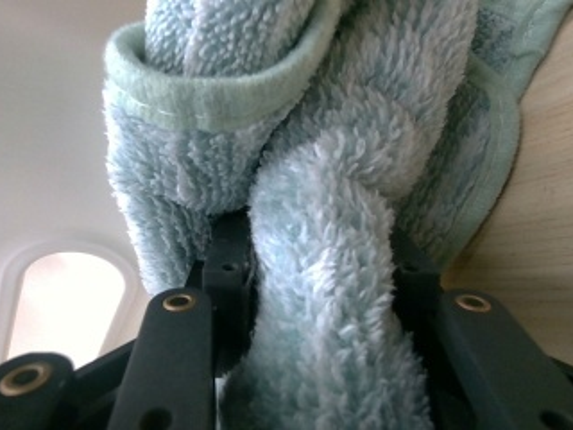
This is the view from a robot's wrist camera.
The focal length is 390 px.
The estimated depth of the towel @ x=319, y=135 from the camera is 8 centimetres.
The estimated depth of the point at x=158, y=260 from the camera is 9 centimetres.
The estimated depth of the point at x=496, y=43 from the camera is 10 centimetres.
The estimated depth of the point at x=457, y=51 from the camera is 8 centimetres.
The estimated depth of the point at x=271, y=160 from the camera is 8 centimetres.
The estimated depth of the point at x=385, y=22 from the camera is 8 centimetres.
